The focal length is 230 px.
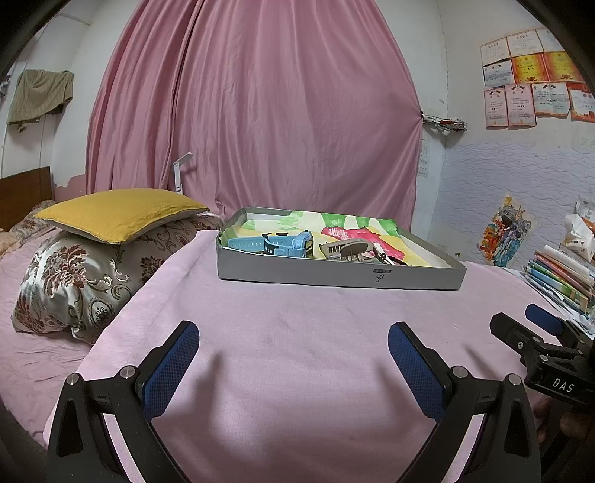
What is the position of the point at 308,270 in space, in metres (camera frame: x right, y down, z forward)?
(0.015, 0.012, 0.237)

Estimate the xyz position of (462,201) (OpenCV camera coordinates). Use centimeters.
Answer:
(105.8, -36.0, 111.4)

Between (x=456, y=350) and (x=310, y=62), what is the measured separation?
1.517 m

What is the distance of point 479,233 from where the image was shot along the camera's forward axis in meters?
0.973

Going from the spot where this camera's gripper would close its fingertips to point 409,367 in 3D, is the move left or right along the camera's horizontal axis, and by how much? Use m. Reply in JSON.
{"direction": "right", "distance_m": 0.052}

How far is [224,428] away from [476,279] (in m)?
0.458

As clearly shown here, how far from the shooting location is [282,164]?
4.180 ft

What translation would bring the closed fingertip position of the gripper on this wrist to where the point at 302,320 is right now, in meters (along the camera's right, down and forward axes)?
(0.008, 0.018, 0.059)

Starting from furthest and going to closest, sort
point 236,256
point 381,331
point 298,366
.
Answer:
point 236,256
point 381,331
point 298,366

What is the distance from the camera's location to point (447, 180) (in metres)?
1.253

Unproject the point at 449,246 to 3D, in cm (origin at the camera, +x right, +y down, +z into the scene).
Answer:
(101.7, -8.4, 124.2)

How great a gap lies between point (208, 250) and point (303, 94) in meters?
1.234

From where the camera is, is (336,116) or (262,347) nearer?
(262,347)

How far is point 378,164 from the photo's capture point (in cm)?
126.1

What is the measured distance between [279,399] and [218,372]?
41 mm

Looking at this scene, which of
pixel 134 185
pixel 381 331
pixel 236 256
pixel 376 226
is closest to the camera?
pixel 381 331

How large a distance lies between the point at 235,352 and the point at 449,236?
154.8 cm

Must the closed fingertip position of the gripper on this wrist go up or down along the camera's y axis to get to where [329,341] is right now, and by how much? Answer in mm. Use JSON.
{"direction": "down", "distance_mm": 30}

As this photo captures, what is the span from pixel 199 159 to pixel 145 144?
416mm

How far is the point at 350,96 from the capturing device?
1086 millimetres

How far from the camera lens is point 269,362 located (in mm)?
142

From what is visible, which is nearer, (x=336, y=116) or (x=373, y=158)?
(x=336, y=116)

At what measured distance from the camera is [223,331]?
0.537 feet

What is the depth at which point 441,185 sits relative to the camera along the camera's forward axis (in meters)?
1.324

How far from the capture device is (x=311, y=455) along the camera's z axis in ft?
0.272

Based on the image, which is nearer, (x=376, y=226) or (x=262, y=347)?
(x=262, y=347)

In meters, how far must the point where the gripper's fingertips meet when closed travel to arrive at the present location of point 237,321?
0.067
